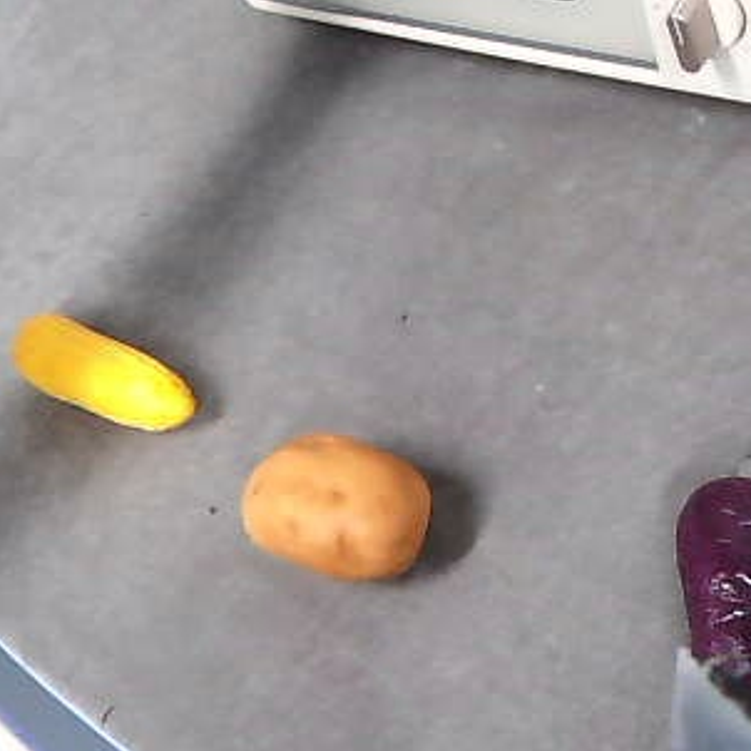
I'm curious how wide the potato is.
6.0 centimetres

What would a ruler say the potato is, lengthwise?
8.5 centimetres

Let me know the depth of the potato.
47.5 centimetres

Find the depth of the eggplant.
40.1 centimetres

